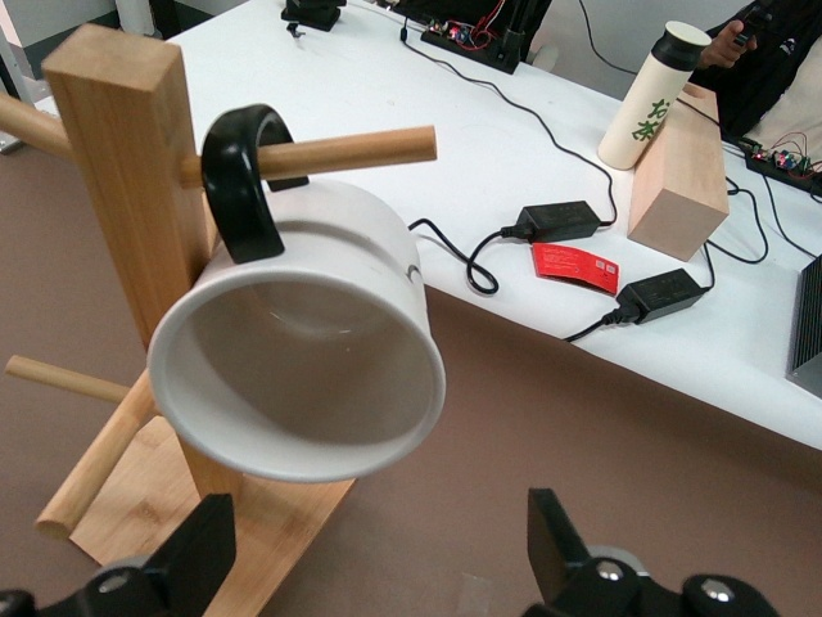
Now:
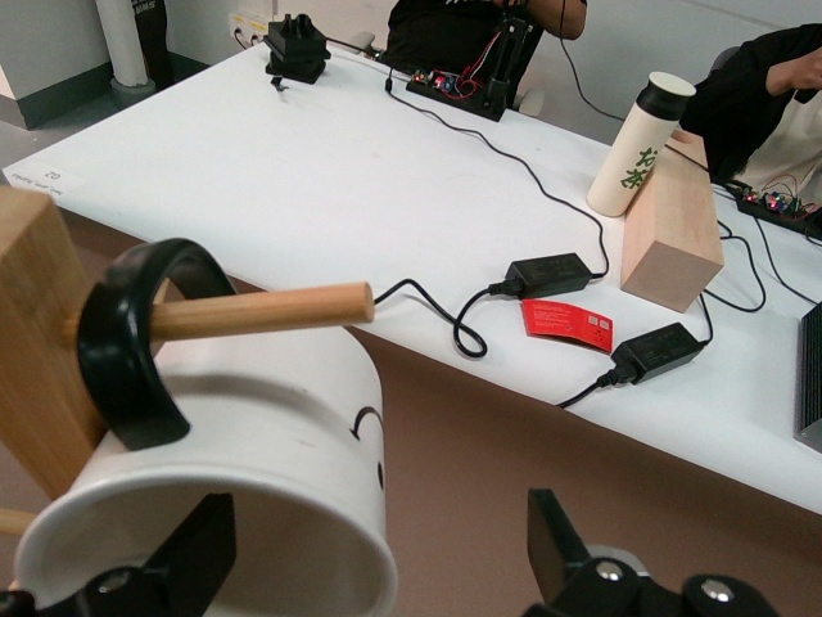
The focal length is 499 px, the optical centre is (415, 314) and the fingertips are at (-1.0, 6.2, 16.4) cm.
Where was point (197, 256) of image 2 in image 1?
[276, 124]
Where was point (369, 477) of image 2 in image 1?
[421, 306]
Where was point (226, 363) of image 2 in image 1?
[302, 214]
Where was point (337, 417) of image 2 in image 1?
[394, 260]
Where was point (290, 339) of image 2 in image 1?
[352, 204]
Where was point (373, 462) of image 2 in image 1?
[422, 301]
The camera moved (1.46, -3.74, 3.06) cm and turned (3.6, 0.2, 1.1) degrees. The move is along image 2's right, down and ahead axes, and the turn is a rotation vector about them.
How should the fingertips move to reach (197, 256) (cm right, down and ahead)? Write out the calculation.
Same point in image 1: (276, 124)
Lens distortion: small
Without the rotation = (276, 124) rotated by (-3.6, -0.2, -1.1) degrees = (274, 162)
Disparity in y = 162 − 256 = -94 px
Pixels from centre = 162 − 314 = -152 px
Depth = (focal length × move down − pixels from centre × move ahead) / disparity = (499 × (-3.74) − (-152) × 3.06) / (-94) = (-1866.26 − (-465.12)) / (-94) = -1401.14 / (-94) = 14.9 cm
Right of the camera = (x − centre x) × depth / focal length = (197 − 415) × 14.9 / 499 = -6.5 cm
Down from the camera = (y − centre y) × depth / focal length = (256 − 314) × 14.9 / 499 = -1.7 cm
From the fingertips = (right, down, depth) − fingertips = (-6.5, -1.7, 14.9) − (-1.0, 6.2, 16.4) = (-5.5, -7.9, -1.5) cm
Is that point where the fingertips would close? no
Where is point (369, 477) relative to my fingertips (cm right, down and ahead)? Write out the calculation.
Same point in image 1: (421, 306)
Lens distortion: small
Without the rotation = (421, 306) rotated by (-3.6, -0.2, -1.1) degrees = (419, 337)
Disparity in y = 337 − 477 = -140 px
Pixels from centre = 337 − 314 = 23 px
Depth = (focal length × move down − pixels from centre × move ahead) / disparity = (499 × (-3.74) − 23 × 3.06) / (-140) = (-1866.26 − 70.38) / (-140) = -1936.64 / (-140) = 13.8 cm
Right of the camera = (x − centre x) × depth / focal length = (369 − 415) × 13.8 / 499 = -1.3 cm
Down from the camera = (y − centre y) × depth / focal length = (477 − 314) × 13.8 / 499 = 4.5 cm
From the fingertips = (right, down, depth) − fingertips = (-1.3, 4.5, 13.8) − (-1.0, 6.2, 16.4) = (-0.3, -1.7, -2.6) cm
Is that point where the fingertips would close? no
